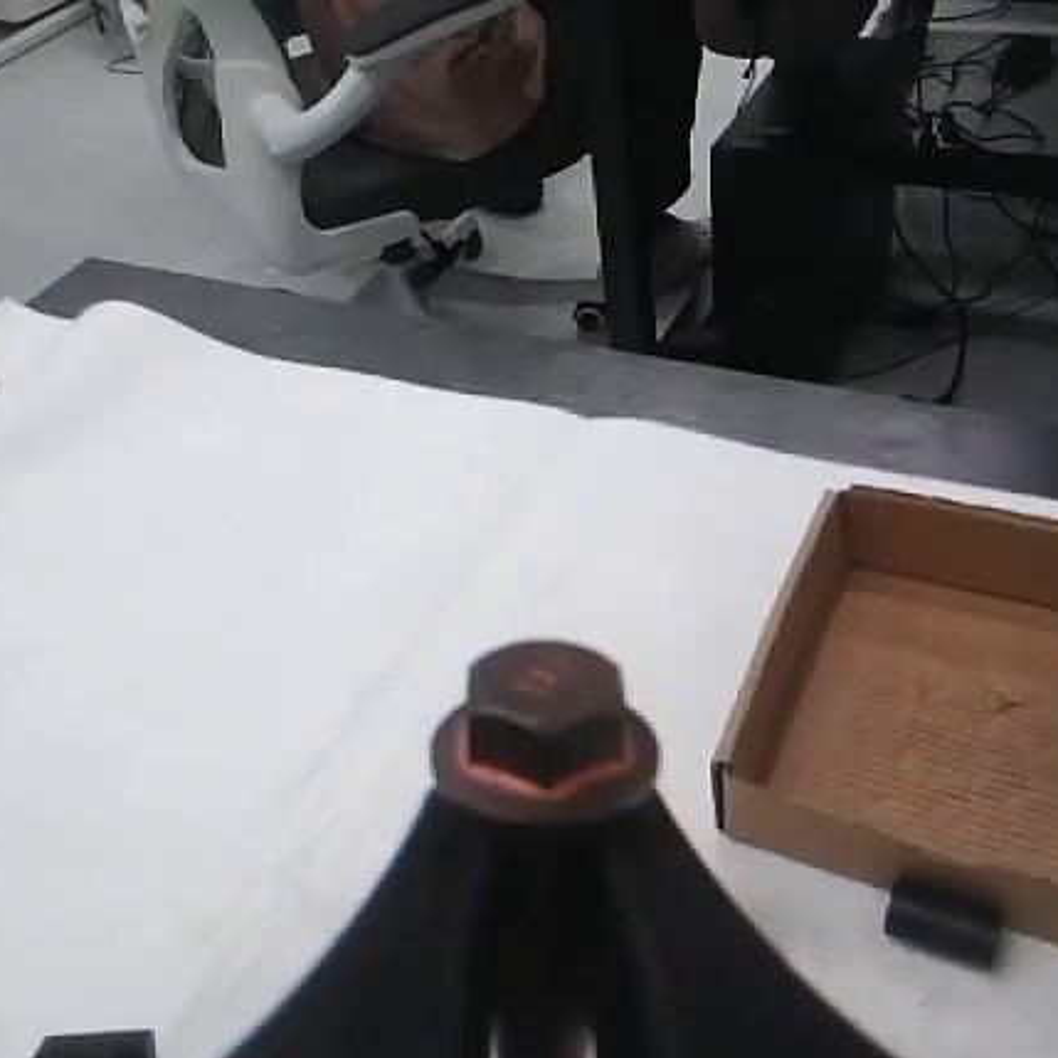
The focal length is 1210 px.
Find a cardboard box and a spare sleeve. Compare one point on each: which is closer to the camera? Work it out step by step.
Cardboard box: pixel (982, 529), depth ≈ 48.5 cm
Spare sleeve: pixel (950, 921), depth ≈ 38.3 cm
Compare the depths: 38.3 < 48.5
Closer to the camera: spare sleeve
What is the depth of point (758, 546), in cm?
54.0
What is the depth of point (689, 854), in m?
0.10
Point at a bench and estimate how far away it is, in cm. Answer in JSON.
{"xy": [122, 568], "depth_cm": 57.5}
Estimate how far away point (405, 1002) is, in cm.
7.9
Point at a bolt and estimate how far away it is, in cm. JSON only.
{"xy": [543, 736], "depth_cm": 10.1}
